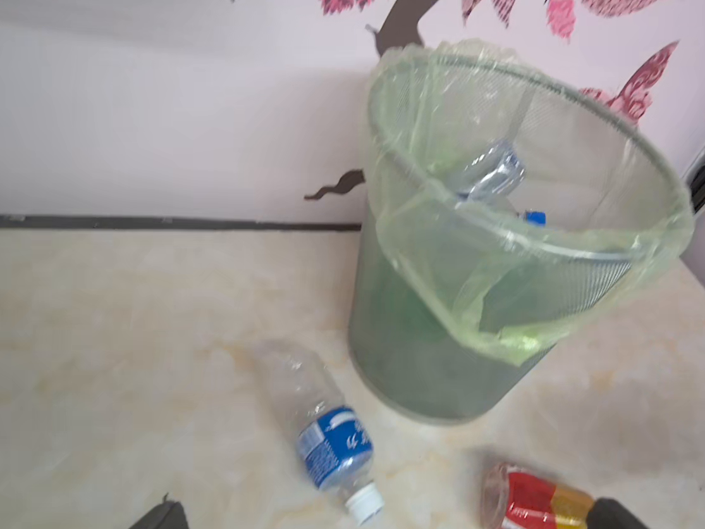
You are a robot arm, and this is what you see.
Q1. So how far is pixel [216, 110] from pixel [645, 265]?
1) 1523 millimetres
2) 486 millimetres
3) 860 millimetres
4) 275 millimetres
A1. 2) 486 millimetres

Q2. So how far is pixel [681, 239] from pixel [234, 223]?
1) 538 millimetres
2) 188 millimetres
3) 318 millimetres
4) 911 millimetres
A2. 1) 538 millimetres

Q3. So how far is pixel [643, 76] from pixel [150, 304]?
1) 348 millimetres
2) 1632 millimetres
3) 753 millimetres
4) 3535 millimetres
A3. 3) 753 millimetres

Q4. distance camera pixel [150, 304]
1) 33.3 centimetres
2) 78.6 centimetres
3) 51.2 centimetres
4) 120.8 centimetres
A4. 3) 51.2 centimetres

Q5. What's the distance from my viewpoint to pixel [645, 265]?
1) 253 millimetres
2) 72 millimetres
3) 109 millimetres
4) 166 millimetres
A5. 1) 253 millimetres

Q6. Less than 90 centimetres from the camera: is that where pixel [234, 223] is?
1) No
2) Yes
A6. 2) Yes

